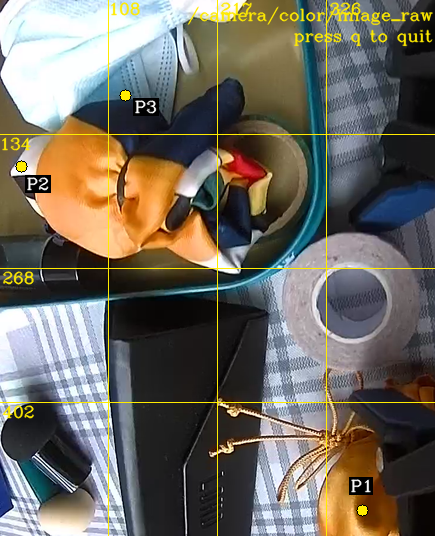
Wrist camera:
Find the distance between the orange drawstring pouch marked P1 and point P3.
17.7 centimeters.
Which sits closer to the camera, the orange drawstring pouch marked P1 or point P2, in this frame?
The orange drawstring pouch marked P1.
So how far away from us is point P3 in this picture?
17.5 centimeters.
